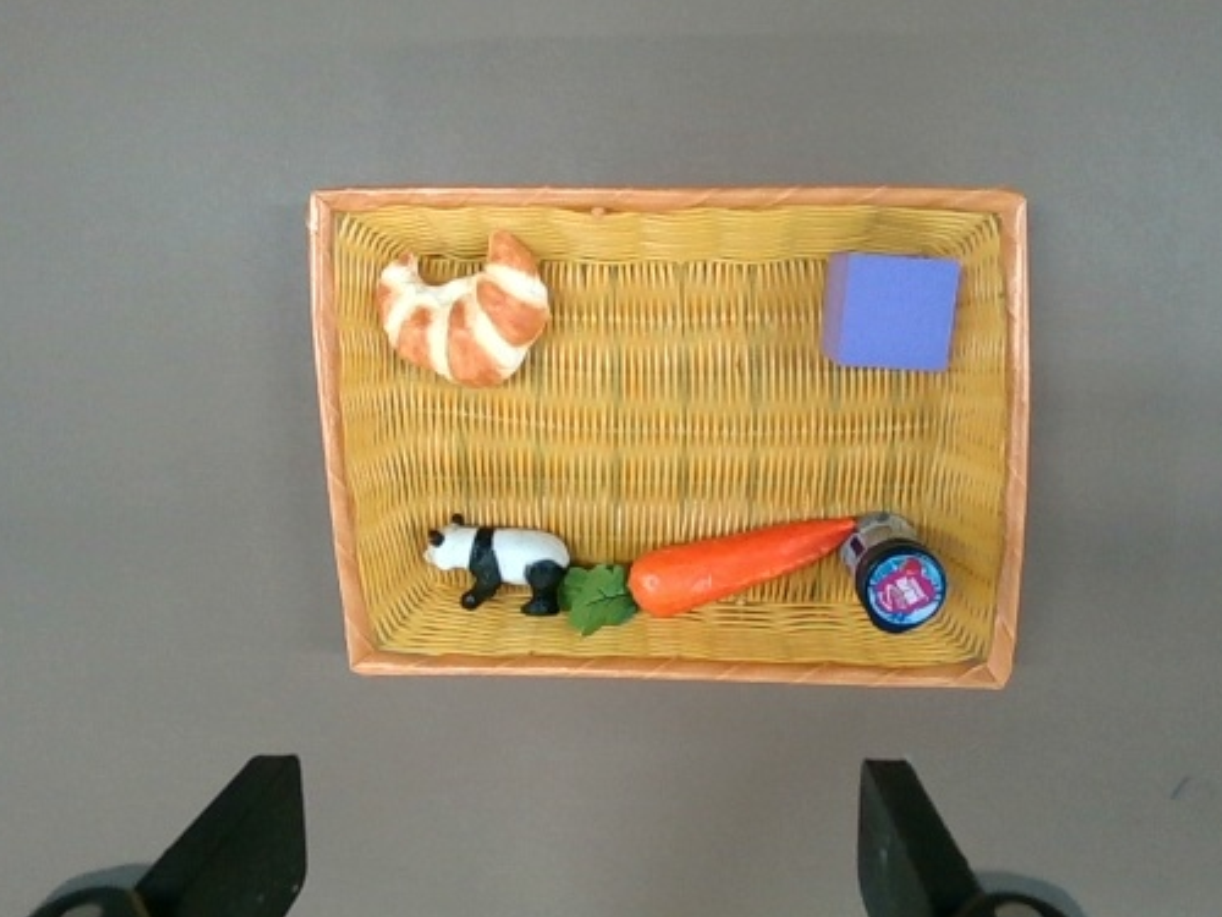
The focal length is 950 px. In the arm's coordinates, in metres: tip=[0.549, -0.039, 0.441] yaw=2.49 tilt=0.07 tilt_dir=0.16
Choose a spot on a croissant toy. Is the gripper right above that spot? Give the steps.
Croissant toy: at (472, 326)
Spot straight below the gripper: (657, 460)
Gap right in the picture ≈ -0.103 m
Gap up in the picture ≈ 0.087 m
Picture right, in the arm's axes = (cos(yaw), sin(yaw)) = (cos(2.49), sin(2.49)) = (-0.795, 0.606)
Picture up, in the arm's axes = (-sin(yaw), cos(yaw)) = (-0.606, -0.795)
Move = gap right · picture right + gap up · picture up = -0.103 · (-0.795, 0.606) + 0.087 · (-0.606, -0.795) = (0.029, -0.132) m
Goal = tip + move = (0.549, -0.039) + (0.029, -0.132) = (0.578, -0.171) m
Length of the move = √(0.029² + (-0.132)²) = 0.135 m
Lined up (within 0.02 m)? 0.135 ≥ 0.02, so no
